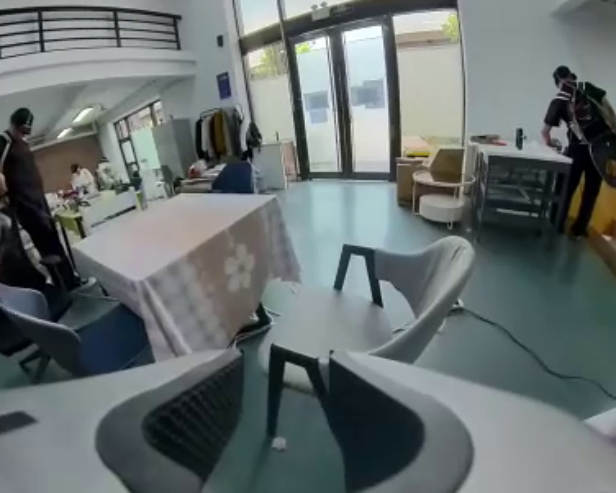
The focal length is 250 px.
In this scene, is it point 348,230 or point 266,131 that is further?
point 266,131

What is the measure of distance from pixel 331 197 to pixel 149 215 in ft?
8.639

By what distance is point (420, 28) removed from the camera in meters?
2.534

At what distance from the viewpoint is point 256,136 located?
388.5 centimetres

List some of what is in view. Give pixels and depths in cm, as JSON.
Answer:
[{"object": "black chair leg", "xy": [276, 382], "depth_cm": 55.4}, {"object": "cloth-covered tabletop", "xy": [185, 253], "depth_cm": 67.7}]

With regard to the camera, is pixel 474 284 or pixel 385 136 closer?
pixel 474 284

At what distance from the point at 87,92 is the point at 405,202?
5794 millimetres

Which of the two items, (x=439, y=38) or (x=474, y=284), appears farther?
(x=439, y=38)

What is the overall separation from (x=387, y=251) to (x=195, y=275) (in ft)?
2.009

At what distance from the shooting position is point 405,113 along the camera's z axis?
126.18 inches

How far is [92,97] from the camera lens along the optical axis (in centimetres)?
347.6

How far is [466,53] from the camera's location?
7.381 feet

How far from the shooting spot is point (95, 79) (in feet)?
7.751

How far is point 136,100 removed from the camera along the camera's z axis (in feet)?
15.771

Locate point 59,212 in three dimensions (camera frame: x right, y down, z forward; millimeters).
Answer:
(-2251, -291, 1609)

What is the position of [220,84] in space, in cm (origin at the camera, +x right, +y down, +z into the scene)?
(-160.4, -303.5, 389.1)

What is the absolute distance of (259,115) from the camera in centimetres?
421.2

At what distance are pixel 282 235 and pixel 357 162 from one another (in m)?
3.186
